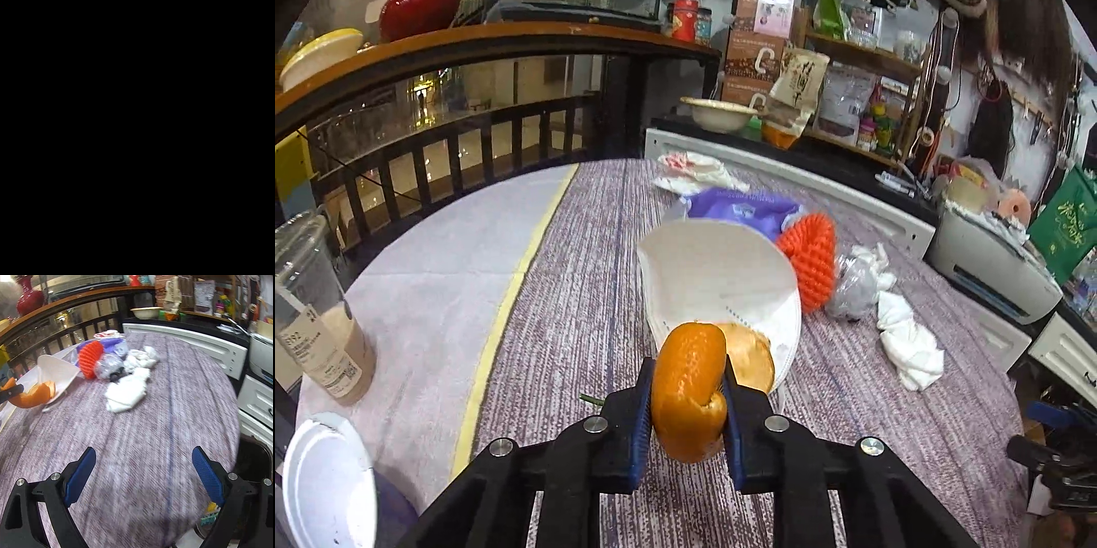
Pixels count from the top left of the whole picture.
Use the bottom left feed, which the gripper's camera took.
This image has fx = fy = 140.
The distance from the camera to point [208, 350] minus the distance to point [109, 505] comes out to 378 mm.
The real-world distance between point [245, 350] and point [111, 363] is approximately 488 mm.
The photo places point [198, 387] at a depth of 233 mm.
From where the picture was taken, point [111, 363] is about 258 mm away.
